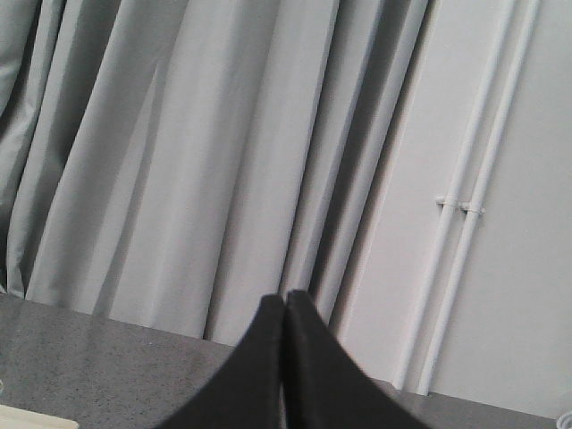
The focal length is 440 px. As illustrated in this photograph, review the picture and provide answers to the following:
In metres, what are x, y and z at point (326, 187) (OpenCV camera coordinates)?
(0.066, -0.031, 0.770)

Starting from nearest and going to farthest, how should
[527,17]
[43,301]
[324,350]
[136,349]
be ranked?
[324,350]
[136,349]
[43,301]
[527,17]

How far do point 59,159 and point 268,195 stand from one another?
0.344m

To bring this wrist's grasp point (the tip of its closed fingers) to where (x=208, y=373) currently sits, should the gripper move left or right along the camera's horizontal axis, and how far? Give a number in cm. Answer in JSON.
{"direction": "left", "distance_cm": 11.6}

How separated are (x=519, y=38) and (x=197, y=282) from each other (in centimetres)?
70.8

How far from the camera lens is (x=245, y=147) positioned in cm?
77.7

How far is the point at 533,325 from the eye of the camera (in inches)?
32.35

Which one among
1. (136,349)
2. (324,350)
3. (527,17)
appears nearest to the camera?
(324,350)

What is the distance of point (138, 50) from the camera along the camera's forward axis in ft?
2.403

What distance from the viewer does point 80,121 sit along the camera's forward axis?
0.725 meters

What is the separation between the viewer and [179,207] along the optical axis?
73.9 cm

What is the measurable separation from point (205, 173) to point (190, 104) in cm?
12.6

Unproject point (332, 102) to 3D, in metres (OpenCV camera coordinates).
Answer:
(0.077, -0.180, 0.771)

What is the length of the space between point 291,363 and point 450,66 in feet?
2.627

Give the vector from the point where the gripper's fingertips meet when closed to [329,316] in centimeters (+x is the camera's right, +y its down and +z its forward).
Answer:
(7.2, 17.2, 68.0)

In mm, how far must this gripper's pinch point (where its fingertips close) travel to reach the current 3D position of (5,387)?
482

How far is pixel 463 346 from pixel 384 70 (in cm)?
52.3

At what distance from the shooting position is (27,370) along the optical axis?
0.507 meters

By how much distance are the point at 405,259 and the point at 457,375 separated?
23.6cm

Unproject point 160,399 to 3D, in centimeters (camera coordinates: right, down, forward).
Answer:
(-15.3, 23.1, 52.6)

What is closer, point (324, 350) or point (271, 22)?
point (324, 350)

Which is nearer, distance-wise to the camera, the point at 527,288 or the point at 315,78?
the point at 315,78

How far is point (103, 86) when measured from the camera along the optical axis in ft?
2.299

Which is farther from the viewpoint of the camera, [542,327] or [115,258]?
[542,327]

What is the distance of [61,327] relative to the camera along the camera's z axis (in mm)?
647

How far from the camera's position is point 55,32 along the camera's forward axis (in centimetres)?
69.5

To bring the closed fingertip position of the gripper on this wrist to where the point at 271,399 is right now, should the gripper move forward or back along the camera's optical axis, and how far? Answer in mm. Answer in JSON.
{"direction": "back", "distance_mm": 48}
